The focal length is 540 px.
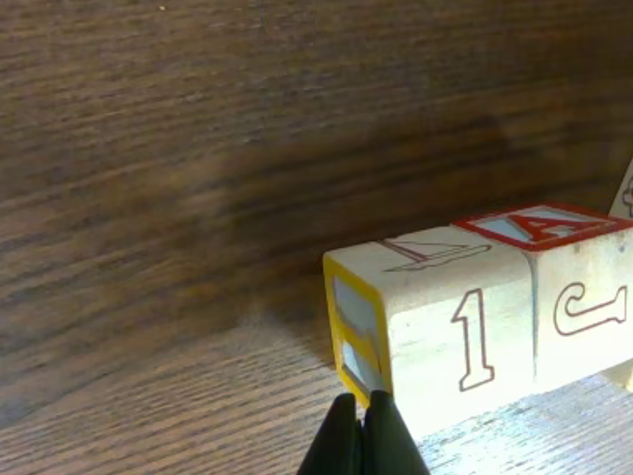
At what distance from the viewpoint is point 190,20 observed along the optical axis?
9.9 cm

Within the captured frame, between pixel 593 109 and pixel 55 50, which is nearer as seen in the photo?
pixel 55 50

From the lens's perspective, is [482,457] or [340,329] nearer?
[340,329]

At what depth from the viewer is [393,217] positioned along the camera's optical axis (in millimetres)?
120

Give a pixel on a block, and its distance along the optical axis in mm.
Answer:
(578, 282), 99 mm

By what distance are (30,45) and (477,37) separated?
0.087m

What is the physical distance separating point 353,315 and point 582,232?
1.90 inches

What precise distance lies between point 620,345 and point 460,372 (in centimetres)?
4.0

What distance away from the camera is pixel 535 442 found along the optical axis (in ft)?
0.490

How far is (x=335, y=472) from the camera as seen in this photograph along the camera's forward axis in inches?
2.62

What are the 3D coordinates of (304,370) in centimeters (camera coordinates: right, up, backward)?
(-0.2, -2.9, -12.1)

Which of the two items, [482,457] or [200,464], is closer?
[200,464]

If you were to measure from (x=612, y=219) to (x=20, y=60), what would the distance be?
0.115m

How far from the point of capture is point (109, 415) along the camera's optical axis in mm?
109

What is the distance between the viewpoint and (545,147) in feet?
0.425

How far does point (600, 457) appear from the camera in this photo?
16.0 centimetres

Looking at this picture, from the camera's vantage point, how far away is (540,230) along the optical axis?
107 millimetres

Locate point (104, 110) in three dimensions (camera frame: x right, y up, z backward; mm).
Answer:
(-37, 22, -98)
